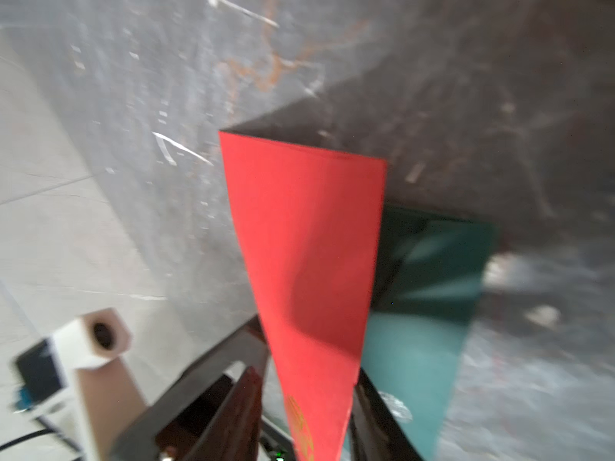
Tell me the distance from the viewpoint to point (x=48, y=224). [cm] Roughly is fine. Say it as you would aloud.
Forty-five centimetres
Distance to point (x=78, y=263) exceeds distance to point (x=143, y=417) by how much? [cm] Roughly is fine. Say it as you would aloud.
Thirty-four centimetres
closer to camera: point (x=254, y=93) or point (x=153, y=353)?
Point (x=254, y=93)
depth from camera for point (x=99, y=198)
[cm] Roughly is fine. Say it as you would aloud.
Fifty centimetres
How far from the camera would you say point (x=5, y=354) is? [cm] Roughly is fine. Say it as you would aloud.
Forty centimetres
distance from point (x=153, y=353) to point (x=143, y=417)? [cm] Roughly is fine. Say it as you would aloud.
Forty-eight centimetres
